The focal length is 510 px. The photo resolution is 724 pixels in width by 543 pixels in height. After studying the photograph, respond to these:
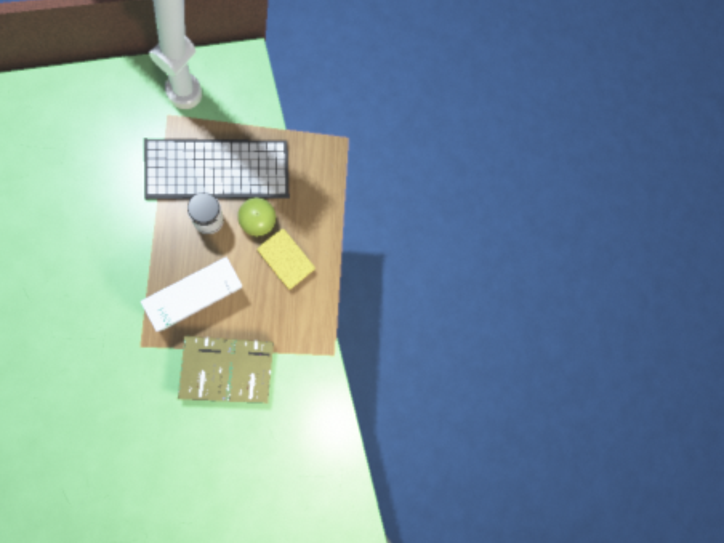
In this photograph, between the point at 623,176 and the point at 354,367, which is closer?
the point at 354,367

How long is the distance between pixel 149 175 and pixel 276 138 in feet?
0.92

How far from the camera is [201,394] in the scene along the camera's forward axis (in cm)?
101.2

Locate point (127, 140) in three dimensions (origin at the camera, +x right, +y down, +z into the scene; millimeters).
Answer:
(-496, -277, 1048)

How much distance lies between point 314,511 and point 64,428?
521 millimetres

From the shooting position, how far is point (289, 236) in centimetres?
107.8

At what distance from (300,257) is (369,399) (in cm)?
108.4

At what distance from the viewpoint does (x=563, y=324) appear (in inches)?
87.62

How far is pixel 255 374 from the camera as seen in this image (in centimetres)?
103.8

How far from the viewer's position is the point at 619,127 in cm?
237.1

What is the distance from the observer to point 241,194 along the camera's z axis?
1.08 metres

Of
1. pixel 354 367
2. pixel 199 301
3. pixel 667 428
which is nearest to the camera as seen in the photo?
pixel 199 301

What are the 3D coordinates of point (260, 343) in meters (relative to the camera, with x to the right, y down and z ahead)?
(-0.209, 0.146, 1.044)

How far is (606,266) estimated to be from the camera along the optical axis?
2296mm

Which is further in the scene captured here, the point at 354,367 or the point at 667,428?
the point at 667,428

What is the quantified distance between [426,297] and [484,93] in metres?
0.94

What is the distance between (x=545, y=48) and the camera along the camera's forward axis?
231.7cm

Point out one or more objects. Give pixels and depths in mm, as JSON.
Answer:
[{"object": "sponge", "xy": [285, 258], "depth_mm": 1073}, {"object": "keyboard", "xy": [215, 168], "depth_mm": 1067}, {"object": "jar", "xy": [205, 213], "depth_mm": 944}, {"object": "box", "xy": [191, 295], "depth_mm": 973}]
